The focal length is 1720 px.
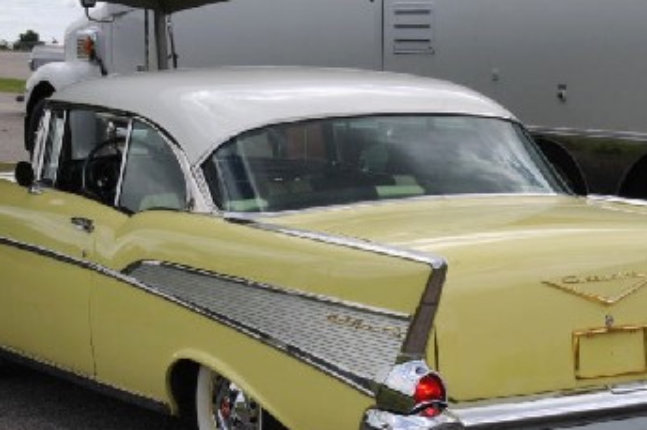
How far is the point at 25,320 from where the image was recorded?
7169 mm

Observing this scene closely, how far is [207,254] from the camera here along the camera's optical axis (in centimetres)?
597

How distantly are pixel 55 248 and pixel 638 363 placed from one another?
2530 mm

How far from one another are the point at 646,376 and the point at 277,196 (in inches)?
62.2

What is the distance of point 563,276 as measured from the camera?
541 centimetres

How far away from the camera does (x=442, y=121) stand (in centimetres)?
687

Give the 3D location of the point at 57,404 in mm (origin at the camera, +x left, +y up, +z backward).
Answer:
(1178, -841, -7609)

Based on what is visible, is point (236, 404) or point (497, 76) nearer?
point (236, 404)

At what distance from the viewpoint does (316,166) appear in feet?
21.3

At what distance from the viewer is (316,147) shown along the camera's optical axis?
21.6ft

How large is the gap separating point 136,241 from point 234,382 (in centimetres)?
88

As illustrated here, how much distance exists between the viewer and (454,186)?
21.5ft

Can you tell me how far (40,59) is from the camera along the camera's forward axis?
31.9 m

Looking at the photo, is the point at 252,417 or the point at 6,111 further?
the point at 6,111

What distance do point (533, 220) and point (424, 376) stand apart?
1053 millimetres

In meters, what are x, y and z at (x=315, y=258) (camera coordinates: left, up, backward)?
(0.03, -0.14, -5.44)

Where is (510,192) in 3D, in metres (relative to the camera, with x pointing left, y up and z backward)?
(-0.72, 0.09, -6.65)

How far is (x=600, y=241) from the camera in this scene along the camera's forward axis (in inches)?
219

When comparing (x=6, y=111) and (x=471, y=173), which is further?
(x=6, y=111)

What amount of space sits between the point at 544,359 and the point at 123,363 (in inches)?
71.2

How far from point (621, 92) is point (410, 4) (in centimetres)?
229

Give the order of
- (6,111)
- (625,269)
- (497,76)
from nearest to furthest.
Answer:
1. (625,269)
2. (497,76)
3. (6,111)

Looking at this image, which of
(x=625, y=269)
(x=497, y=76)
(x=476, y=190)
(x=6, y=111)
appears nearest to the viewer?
(x=625, y=269)
